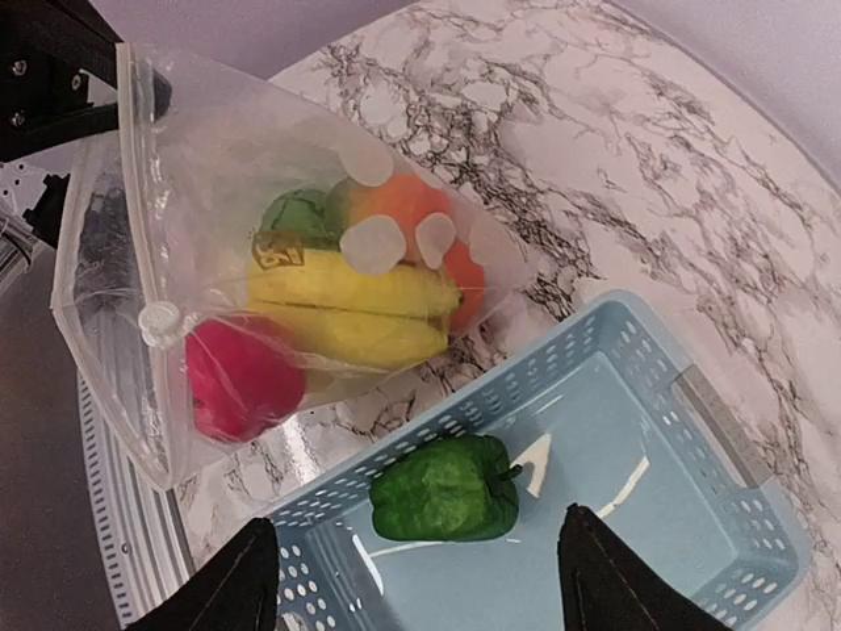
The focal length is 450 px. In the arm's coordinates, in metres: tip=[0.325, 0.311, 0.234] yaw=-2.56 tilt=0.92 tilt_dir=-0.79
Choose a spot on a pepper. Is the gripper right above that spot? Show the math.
Pepper: at (446, 490)
Spot straight below the gripper: (485, 520)
Gap right in the image ≈ -0.021 m
Gap up in the image ≈ 0.019 m
Image right, in the arm's axes = (cos(yaw), sin(yaw)) = (cos(-2.56), sin(-2.56)) = (-0.836, -0.549)
Image up, in the arm's axes = (-sin(yaw), cos(yaw)) = (0.549, -0.836)
Move = gap right * image right + gap up * image up = -0.021 * (-0.836, -0.549) + 0.019 * (0.549, -0.836) = (0.028, -0.004) m
New position = tip + move = (0.325, 0.311) + (0.028, -0.004) = (0.353, 0.307) m
Distance to move = sqrt(0.028^2 + (-0.004)^2) = 0.028 m
Lined up (within 0.02 m)? 0.028 >= 0.02, so no
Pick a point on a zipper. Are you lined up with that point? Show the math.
Zipper: at (160, 324)
Spot straight below the gripper: (485, 520)
Gap right in the image ≈ -0.088 m
Gap up in the image ≈ 0.064 m
Image right, in the arm's axes = (cos(yaw), sin(yaw)) = (cos(-2.56), sin(-2.56)) = (-0.836, -0.549)
Image up, in the arm's axes = (-sin(yaw), cos(yaw)) = (0.549, -0.836)
Move = gap right * image right + gap up * image up = -0.088 * (-0.836, -0.549) + 0.064 * (0.549, -0.836) = (0.109, -0.005) m
New position = tip + move = (0.325, 0.311) + (0.109, -0.005) = (0.434, 0.306) m
Distance to move = sqrt(0.109^2 + (-0.005)^2) = 0.109 m
Lined up (within 0.02 m)? 0.109 >= 0.02, so no
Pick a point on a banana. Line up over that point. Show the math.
Banana: at (348, 304)
Spot straight below the gripper: (485, 520)
Gap right in the image ≈ -0.054 m
Gap up in the image ≈ 0.106 m
Image right, in the arm's axes = (cos(yaw), sin(yaw)) = (cos(-2.56), sin(-2.56)) = (-0.836, -0.549)
Image up, in the arm's axes = (-sin(yaw), cos(yaw)) = (0.549, -0.836)
Move = gap right * image right + gap up * image up = -0.054 * (-0.836, -0.549) + 0.106 * (0.549, -0.836) = (0.103, -0.059) m
New position = tip + move = (0.325, 0.311) + (0.103, -0.059) = (0.428, 0.252) m
Distance to move = sqrt(0.103^2 + (-0.059)^2) = 0.119 m
Lined up already (within 0.02 m)? 0.119 >= 0.02, so no
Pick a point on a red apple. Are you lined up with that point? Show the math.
Red apple: at (238, 375)
Spot straight below the gripper: (485, 520)
Gap right in the image ≈ -0.108 m
Gap up in the image ≈ 0.070 m
Image right, in the arm's axes = (cos(yaw), sin(yaw)) = (cos(-2.56), sin(-2.56)) = (-0.836, -0.549)
Image up, in the arm's axes = (-sin(yaw), cos(yaw)) = (0.549, -0.836)
Move = gap right * image right + gap up * image up = -0.108 * (-0.836, -0.549) + 0.070 * (0.549, -0.836) = (0.129, 0.001) m
New position = tip + move = (0.325, 0.311) + (0.129, 0.001) = (0.454, 0.312) m
Distance to move = sqrt(0.129^2 + 0.001^2) = 0.129 m
Lined up (within 0.02 m)? 0.129 >= 0.02, so no
